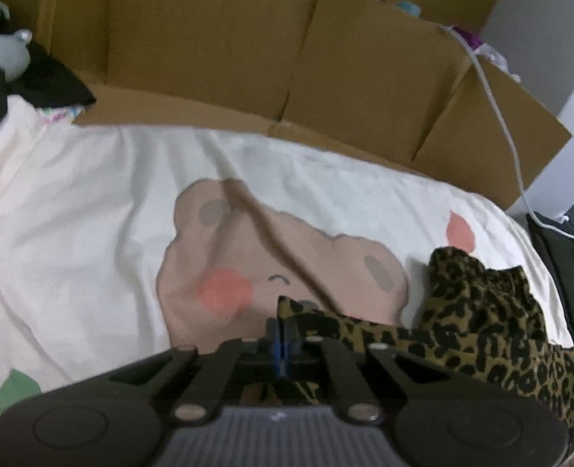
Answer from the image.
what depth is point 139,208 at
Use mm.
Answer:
Point 139,208 sits about 212 mm away.
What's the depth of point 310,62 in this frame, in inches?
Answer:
Around 13.5 in.
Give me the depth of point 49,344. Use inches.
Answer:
About 5.0 in.
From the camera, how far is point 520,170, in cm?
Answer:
Point 520,170 sits about 37.4 cm away.
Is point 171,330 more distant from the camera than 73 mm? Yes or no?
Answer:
yes
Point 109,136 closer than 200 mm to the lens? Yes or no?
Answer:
no
